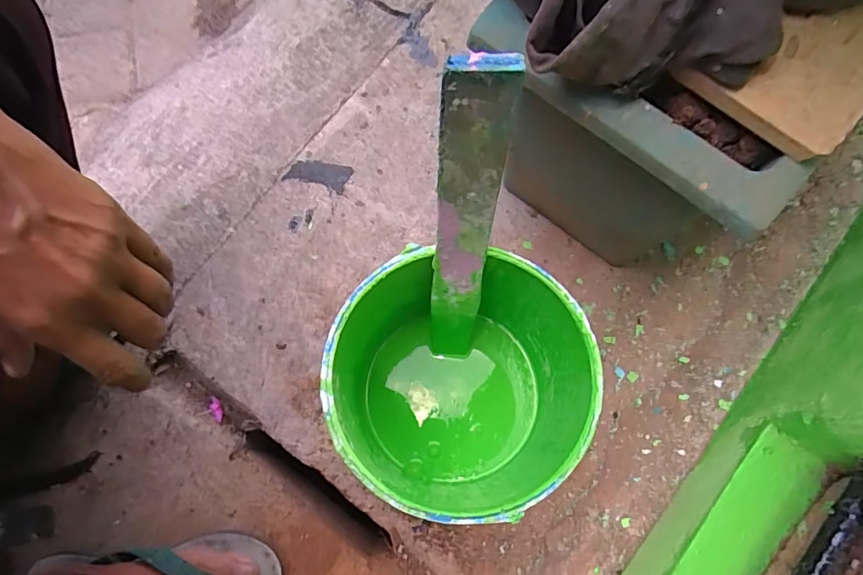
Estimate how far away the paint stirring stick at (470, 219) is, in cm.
34.7
